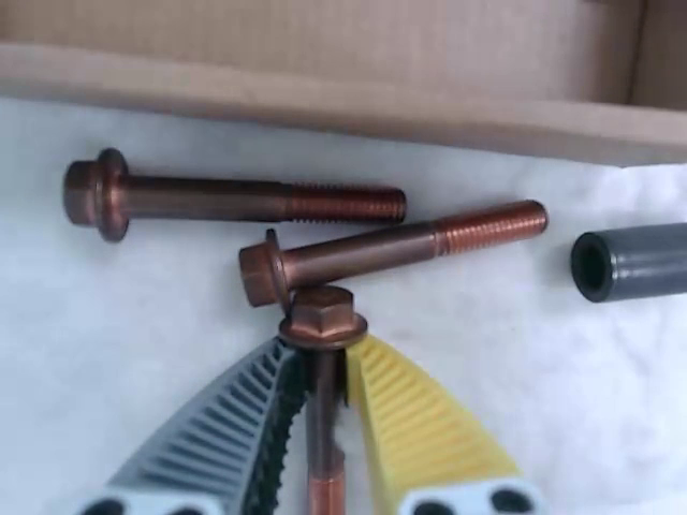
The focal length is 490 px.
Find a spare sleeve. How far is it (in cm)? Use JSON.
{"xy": [638, 263], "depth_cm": 12.3}
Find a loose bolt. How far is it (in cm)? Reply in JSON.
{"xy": [215, 200], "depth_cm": 12.2}
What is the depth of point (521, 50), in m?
0.13
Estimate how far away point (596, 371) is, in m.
0.14
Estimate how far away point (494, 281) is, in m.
0.14
